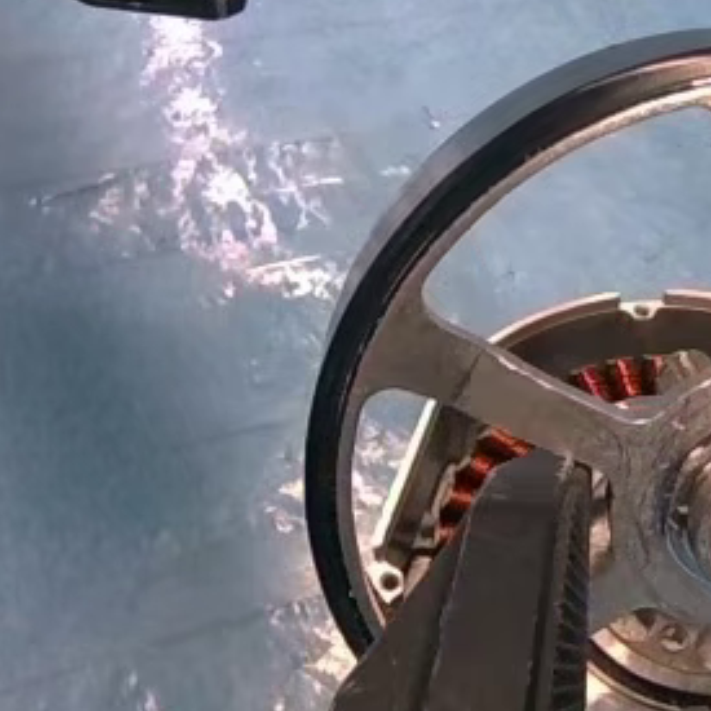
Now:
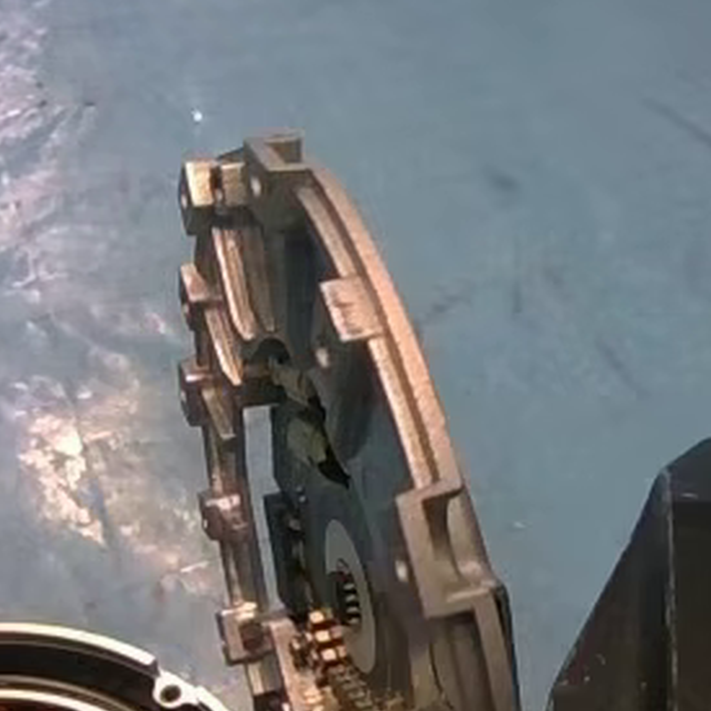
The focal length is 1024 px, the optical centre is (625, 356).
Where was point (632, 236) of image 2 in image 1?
out of view
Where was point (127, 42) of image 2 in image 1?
out of view
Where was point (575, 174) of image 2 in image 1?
out of view
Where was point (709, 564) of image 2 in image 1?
on the gripper
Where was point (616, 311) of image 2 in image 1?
out of view
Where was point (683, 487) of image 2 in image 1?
on the gripper
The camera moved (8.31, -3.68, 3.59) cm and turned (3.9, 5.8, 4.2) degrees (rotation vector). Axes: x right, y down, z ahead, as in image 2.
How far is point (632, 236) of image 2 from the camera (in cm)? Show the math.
Match in image 1: out of view, so can't triangulate
Depth by eye ≈ 27.0 cm
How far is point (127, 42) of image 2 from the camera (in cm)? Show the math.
Match in image 1: out of view, so can't triangulate
Depth by eye ≈ 28.8 cm
